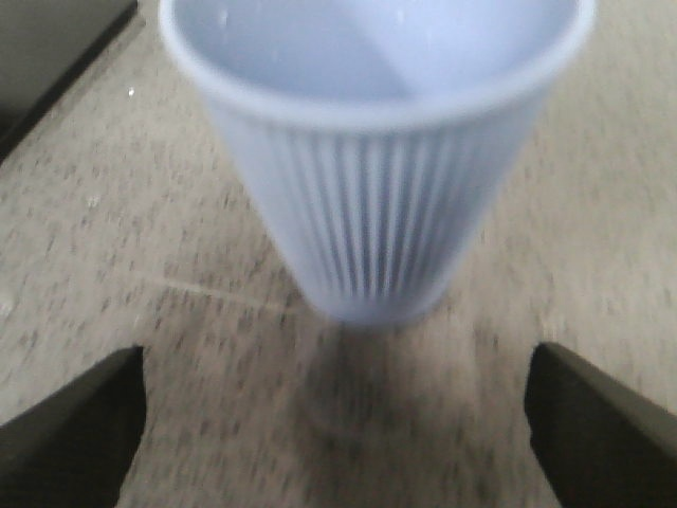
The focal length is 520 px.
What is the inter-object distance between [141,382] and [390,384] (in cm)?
8.7

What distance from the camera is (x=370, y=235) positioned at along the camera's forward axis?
115 mm

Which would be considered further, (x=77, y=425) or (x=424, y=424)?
(x=424, y=424)

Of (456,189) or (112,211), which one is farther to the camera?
(112,211)

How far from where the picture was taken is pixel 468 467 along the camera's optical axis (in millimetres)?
149

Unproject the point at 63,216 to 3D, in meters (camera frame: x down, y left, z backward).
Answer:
(-0.011, 0.113, -0.212)

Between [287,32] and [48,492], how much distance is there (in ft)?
0.38

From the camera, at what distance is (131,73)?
267 mm

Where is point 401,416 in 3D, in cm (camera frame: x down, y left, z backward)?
(5.3, -1.8, -15.9)

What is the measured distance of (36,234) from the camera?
8.15 inches

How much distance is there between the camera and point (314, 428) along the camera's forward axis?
0.518 feet

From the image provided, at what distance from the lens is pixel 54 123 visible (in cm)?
24.6

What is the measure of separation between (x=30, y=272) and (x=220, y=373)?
8.8 cm

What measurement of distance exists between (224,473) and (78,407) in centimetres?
8.4

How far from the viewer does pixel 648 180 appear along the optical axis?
0.685 feet

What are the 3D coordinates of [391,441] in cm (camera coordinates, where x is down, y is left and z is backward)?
(5.9, -1.5, -15.4)

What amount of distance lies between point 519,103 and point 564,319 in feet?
0.35

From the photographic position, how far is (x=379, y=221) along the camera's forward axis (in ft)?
0.36

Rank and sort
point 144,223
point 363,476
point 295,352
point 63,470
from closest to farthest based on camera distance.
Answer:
point 63,470, point 363,476, point 295,352, point 144,223

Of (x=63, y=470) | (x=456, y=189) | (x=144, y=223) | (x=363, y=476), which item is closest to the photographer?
(x=63, y=470)

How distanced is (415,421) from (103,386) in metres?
0.10

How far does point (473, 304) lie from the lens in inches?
7.07

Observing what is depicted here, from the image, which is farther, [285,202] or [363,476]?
[363,476]
